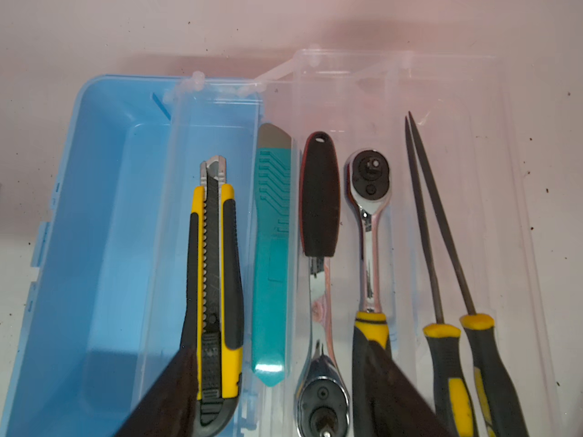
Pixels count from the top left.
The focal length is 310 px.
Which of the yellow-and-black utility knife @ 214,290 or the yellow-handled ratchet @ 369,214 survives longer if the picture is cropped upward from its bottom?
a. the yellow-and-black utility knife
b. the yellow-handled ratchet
b

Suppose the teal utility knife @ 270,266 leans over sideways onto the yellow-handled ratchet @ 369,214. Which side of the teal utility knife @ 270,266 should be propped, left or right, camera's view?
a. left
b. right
b

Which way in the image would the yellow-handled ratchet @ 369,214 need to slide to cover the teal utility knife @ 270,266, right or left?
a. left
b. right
a

